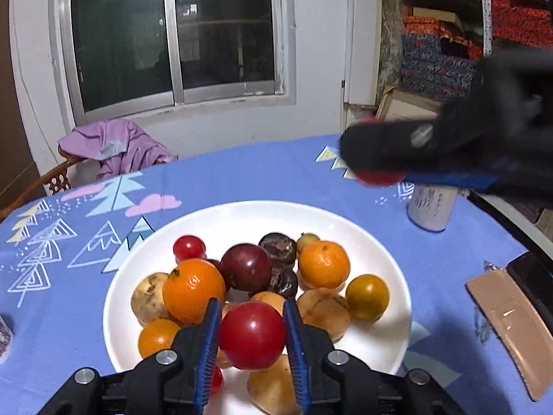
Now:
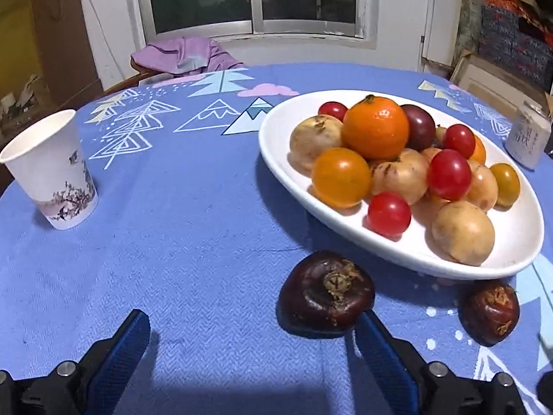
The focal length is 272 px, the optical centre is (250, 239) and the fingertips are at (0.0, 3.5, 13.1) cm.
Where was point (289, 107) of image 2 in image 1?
[150, 247]
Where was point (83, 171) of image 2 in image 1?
out of view
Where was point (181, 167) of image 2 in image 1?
[68, 313]
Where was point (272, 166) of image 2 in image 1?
[107, 342]
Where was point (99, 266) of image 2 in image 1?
[20, 402]
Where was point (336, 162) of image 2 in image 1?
[151, 339]
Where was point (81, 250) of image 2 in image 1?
[7, 387]
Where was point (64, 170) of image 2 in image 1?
out of view
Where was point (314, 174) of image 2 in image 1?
[140, 348]
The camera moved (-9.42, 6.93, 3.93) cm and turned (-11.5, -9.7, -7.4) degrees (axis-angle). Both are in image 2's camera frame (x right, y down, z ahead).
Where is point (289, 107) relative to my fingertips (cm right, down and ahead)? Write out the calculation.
Same point in image 1: (150, 247)
Lens distortion: too large to triangulate
Depth ≈ 23.1 cm
Right of the camera ≈ 3.6 cm
Down from the camera ≈ -12.3 cm
From the fingertips = (right, down, depth) - fingertips = (3.6, -12.3, 23.1) - (0.0, 3.5, 13.1) = (3.6, -15.8, 10.0) cm
Between the fingers? no
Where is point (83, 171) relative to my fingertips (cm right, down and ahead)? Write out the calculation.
Same point in image 1: out of view, so can't triangulate
Depth ≈ 18.4 cm
Right of the camera ≈ -13.5 cm
Down from the camera ≈ -5.5 cm
From the fingertips = (right, down, depth) - fingertips = (-13.5, -5.5, 18.4) - (0.0, 3.5, 13.1) = (-13.5, -9.0, 5.3) cm
Between the fingers? no
